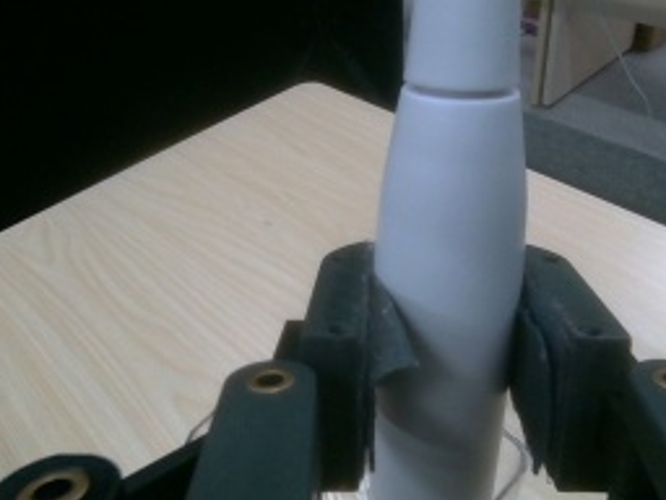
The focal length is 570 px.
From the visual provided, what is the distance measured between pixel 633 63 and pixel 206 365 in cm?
216.5

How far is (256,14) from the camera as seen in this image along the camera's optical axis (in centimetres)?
83.0

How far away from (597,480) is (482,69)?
0.059 m

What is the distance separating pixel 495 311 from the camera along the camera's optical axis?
0.086m

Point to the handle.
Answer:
(448,277)

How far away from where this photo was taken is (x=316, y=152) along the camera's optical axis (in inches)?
22.78

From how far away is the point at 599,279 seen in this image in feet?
1.308

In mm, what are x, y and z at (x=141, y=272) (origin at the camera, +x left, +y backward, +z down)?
(155, -478, 18)

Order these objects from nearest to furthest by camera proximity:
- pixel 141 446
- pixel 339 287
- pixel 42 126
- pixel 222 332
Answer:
pixel 339 287 → pixel 141 446 → pixel 222 332 → pixel 42 126

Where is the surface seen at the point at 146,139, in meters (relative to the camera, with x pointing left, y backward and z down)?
(0.239, -0.759, -0.144)

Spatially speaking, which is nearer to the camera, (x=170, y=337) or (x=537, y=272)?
(x=537, y=272)

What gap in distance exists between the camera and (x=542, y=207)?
1.535 ft

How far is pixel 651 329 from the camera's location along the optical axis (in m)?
0.361

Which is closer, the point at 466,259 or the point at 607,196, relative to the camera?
the point at 466,259

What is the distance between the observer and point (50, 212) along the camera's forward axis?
1.837 ft

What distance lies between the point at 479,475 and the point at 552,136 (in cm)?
187.7

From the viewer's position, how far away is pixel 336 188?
0.527 meters

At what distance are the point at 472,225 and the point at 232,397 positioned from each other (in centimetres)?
4.0
